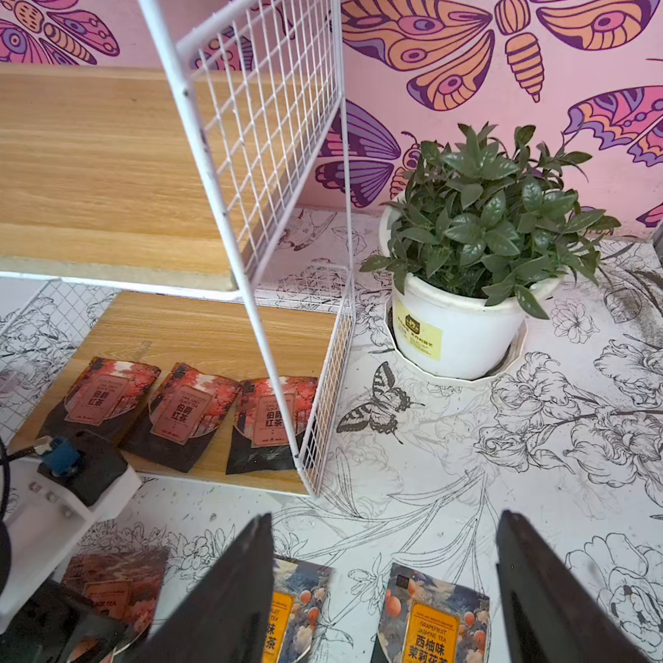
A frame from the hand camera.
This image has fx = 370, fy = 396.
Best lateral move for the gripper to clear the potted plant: left.
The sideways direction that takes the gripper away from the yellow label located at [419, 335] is left.
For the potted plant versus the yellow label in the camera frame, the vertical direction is up.
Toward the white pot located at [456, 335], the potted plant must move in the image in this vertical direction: down.
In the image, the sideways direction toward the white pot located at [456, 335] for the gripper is right.
